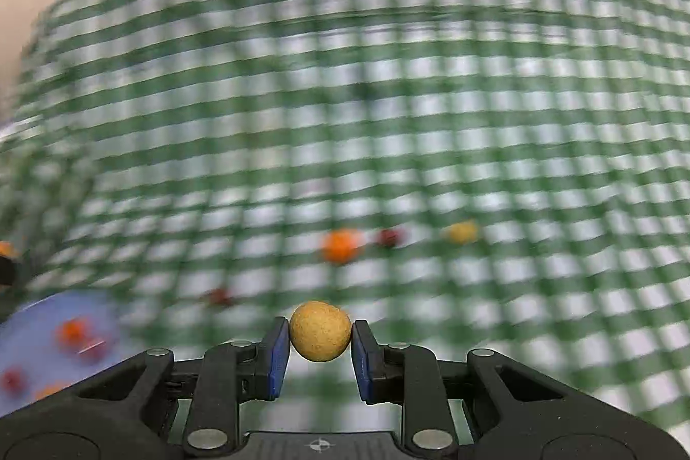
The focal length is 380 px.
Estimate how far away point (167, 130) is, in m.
0.560
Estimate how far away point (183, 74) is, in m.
0.539
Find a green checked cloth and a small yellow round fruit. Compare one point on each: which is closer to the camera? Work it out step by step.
Green checked cloth: pixel (427, 127), depth ≈ 52.7 cm
Small yellow round fruit: pixel (320, 331), depth ≈ 13.3 cm
Comparison: 13.3 < 52.7
Closer: small yellow round fruit
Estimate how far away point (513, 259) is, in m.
0.376
